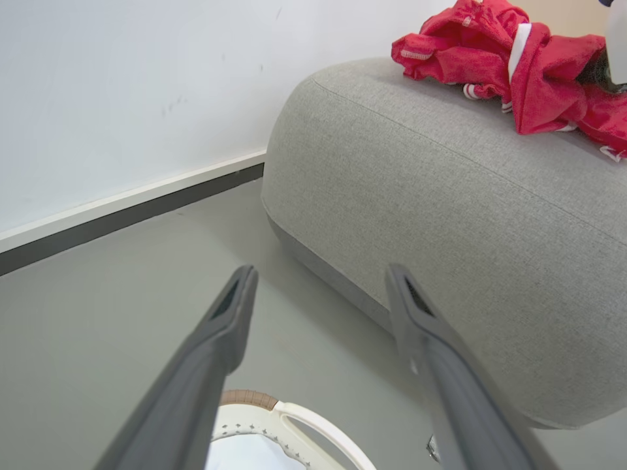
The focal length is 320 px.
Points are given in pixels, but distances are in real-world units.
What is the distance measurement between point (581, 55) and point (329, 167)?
27.5cm

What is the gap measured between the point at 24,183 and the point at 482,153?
585 mm

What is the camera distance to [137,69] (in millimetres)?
464

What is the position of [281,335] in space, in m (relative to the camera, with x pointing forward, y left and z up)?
(0.491, 0.050, -0.158)

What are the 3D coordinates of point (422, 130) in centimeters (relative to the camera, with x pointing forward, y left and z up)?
(35.6, -12.2, 11.6)

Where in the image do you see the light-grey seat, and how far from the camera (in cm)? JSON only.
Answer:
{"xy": [482, 229], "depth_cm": 32.1}

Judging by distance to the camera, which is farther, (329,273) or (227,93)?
(227,93)

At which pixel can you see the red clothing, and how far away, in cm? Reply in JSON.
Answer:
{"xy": [522, 58], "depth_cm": 31.7}

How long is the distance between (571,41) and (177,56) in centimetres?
51.1

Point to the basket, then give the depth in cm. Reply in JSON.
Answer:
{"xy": [287, 411], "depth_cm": 26.4}

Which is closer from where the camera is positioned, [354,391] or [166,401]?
[166,401]

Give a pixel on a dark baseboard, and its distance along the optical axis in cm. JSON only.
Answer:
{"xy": [78, 229], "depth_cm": 51.8}

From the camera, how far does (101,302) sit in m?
0.47

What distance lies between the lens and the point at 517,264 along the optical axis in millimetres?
308

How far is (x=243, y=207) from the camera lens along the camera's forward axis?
0.71 metres

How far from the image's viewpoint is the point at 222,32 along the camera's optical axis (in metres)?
0.53

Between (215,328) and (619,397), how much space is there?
1.407 ft

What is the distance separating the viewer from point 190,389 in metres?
0.06

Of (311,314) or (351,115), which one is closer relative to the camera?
(351,115)

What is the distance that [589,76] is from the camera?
1.025 ft

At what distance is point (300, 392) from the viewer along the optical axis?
1.407ft
